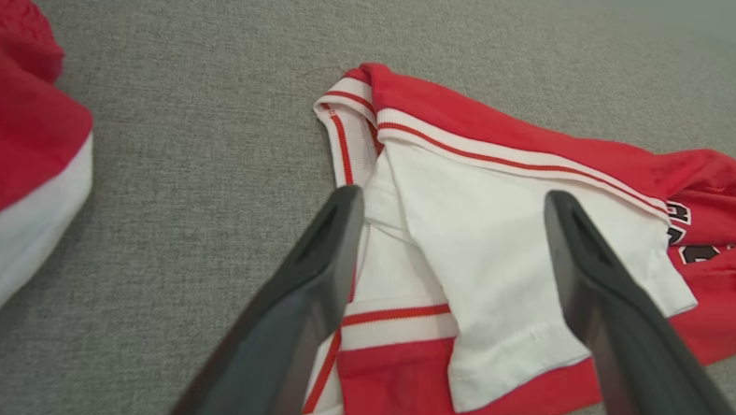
<question>Nearer to camera: pixel (722,88), or the garment at (496,232)?</question>
<answer>Should be the garment at (496,232).</answer>
<question>For this image, determine the depth of pixel (190,40). Give it in centimetres.</question>
<answer>I'd say 21.0 cm.</answer>
<question>Am I right that pixel (254,101) is closer to the camera than pixel (269,264), or not? Reply YES or NO.</question>
<answer>NO</answer>
<question>Estimate how far from the lens pixel (691,50) is. Give it in centimetres.</question>
<answer>About 40.2 cm.</answer>
<question>How far off is pixel (556,72) from whoever took this picture, in centimetres?</question>
<answer>Pixel (556,72) sits about 28.8 cm away.</answer>
<question>Give me the depth of pixel (344,5). Give it in centimetres.</question>
<answer>Its depth is about 26.0 cm.</answer>
<question>Estimate how far the garment at (496,232) lies from pixel (254,101) in the physical scene. Give it in centimetres.</question>
<answer>It's about 11.7 cm.</answer>
